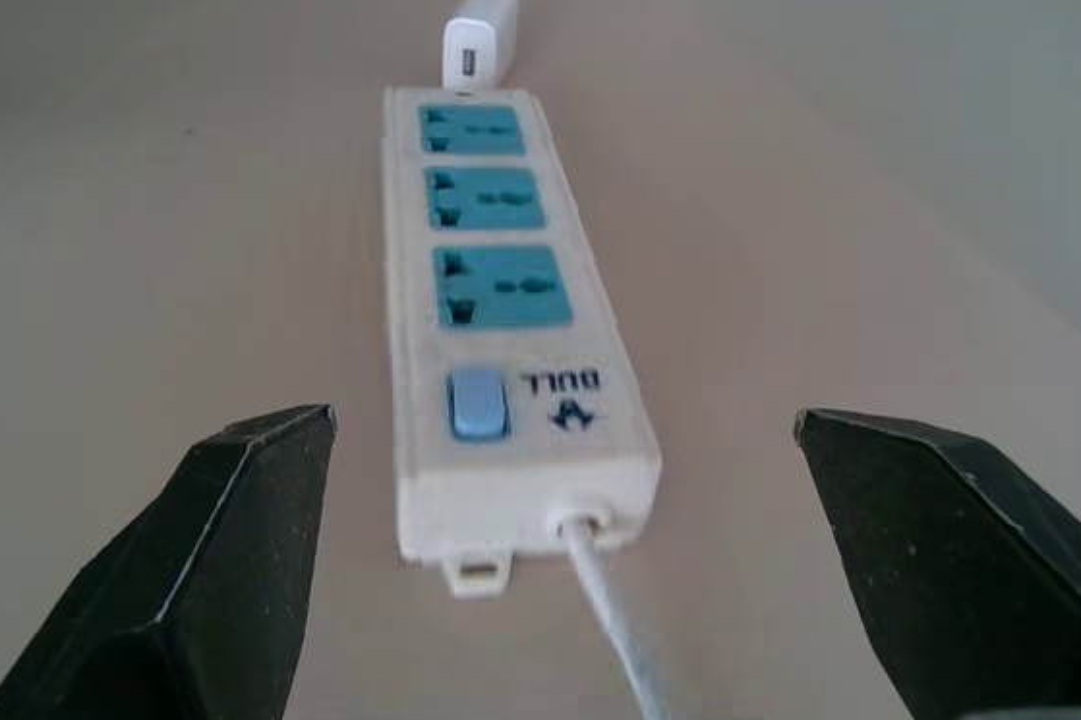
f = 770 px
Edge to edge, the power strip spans 5.7 cm.
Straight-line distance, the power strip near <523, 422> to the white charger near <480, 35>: 20.0 cm.
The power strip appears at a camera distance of 17.0 cm.
